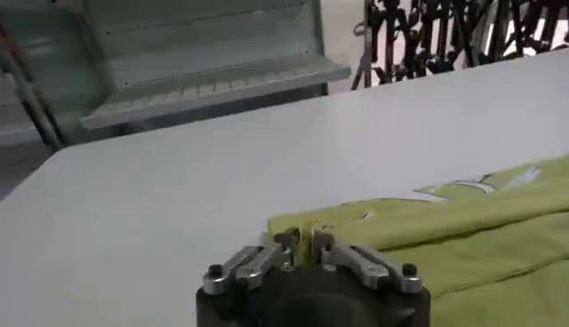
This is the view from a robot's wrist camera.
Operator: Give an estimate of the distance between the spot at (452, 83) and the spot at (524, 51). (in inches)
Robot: 41.6 inches
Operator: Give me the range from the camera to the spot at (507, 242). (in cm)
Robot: 22.5 centimetres
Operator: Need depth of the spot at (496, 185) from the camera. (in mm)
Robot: 284 millimetres
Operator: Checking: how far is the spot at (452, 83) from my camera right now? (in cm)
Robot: 56.3 centimetres
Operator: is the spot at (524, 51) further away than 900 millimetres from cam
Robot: yes
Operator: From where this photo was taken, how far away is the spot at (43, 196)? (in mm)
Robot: 381 millimetres
